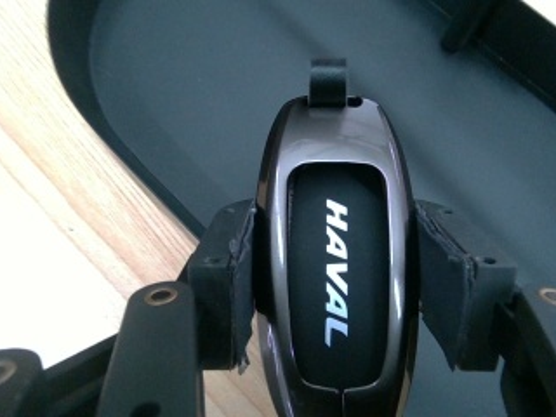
- Which object has the greater depth, the tray at pixel x=542, y=148 or the surface at x=397, y=256? Use a full sentence.
- Ranking the tray at pixel x=542, y=148 and the surface at x=397, y=256 by depth, the farther comes out as the tray at pixel x=542, y=148.
- Which object has the greater depth, the surface at x=270, y=169 or the surface at x=423, y=28? Use a full sentence.
- Ranking the surface at x=270, y=169 and the surface at x=423, y=28 by depth, the farther comes out as the surface at x=423, y=28.
- Which object has the greater depth, the surface at x=6, y=183 or the surface at x=82, y=367? Use a full sentence.
- Ranking the surface at x=6, y=183 and the surface at x=82, y=367 by depth, the farther comes out as the surface at x=6, y=183.
